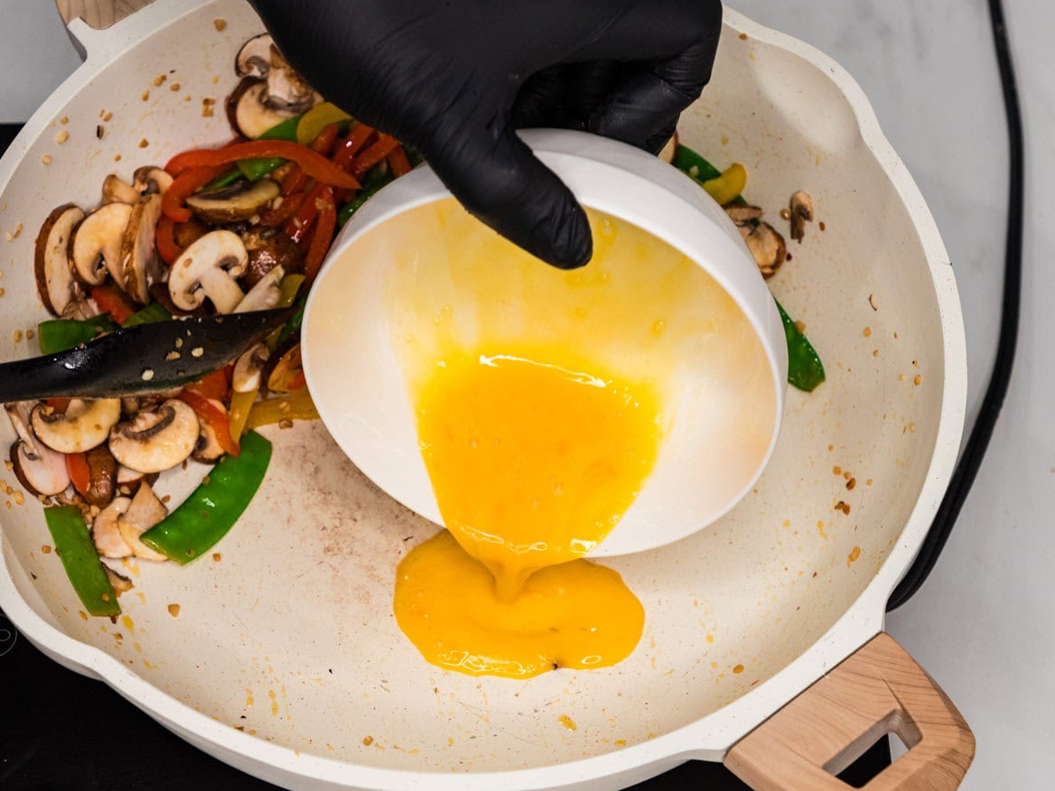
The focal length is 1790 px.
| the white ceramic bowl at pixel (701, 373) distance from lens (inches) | 20.4 |
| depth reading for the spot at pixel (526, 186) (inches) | 17.4 |
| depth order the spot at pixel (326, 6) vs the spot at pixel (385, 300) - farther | spot at pixel (385, 300) |
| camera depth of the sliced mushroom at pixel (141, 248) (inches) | 21.9 |
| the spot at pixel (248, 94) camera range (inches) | 22.4 |
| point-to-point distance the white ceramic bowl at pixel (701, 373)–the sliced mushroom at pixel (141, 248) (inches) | 6.9 |
